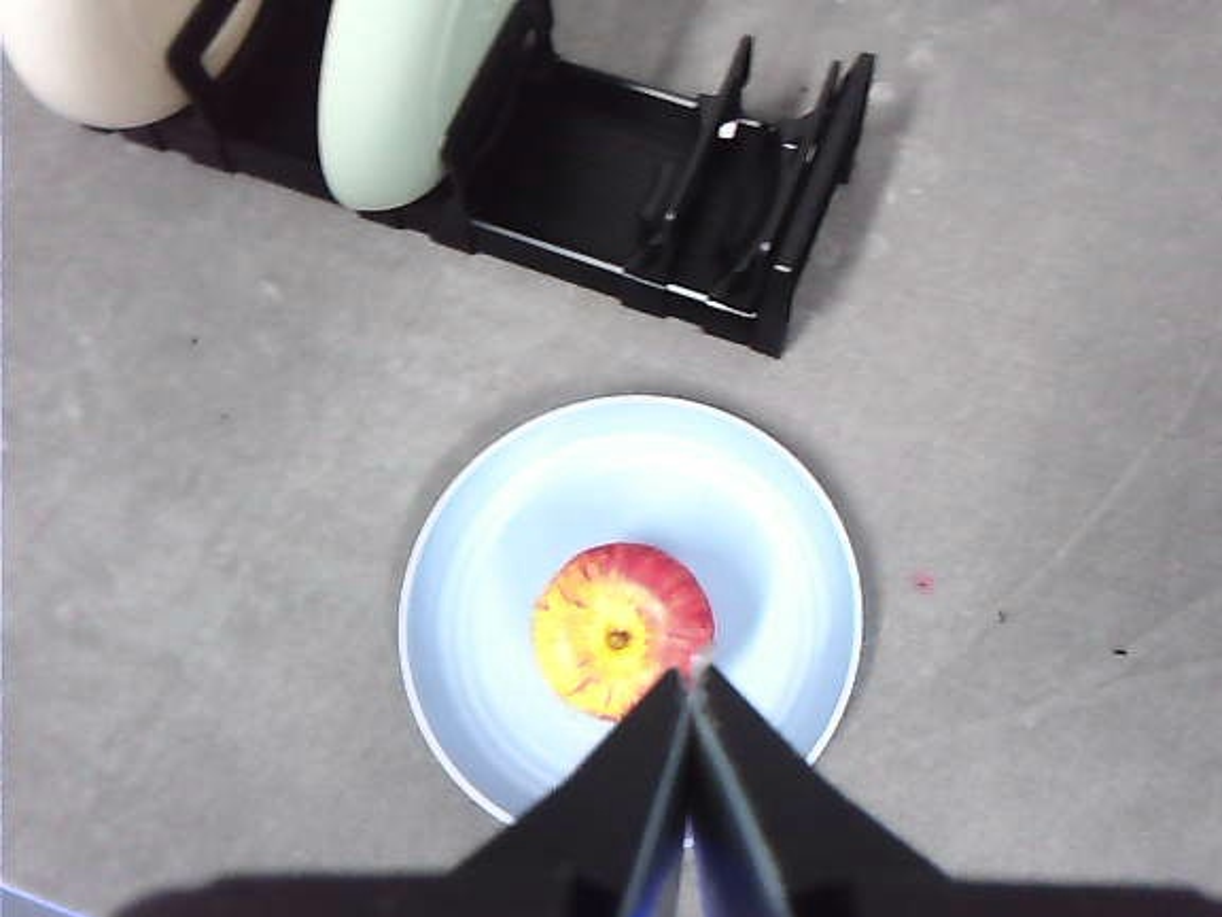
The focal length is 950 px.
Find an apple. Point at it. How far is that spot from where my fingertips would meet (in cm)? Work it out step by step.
Where the fingertips would meet: at (694, 691), depth ≈ 13.4 cm
Apple: at (624, 614), depth ≈ 37.1 cm
Forward = object depth - fingertip depth = 37.1 - 13.4 = 23.7 cm
Right of the fingertips ≈ -2.7 cm
Down from the fingertips ≈ 1.6 cm
Straight-line distance = √(forward² + right² + down²) = √(23.7² + (-2.7)² + 1.6²) = 23.9 cm
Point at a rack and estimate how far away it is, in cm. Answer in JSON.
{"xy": [605, 143], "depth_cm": 50.2}
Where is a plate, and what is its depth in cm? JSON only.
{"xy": [675, 476], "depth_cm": 45.4}
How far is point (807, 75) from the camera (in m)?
0.516
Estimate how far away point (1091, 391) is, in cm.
46.1
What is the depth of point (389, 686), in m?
0.428
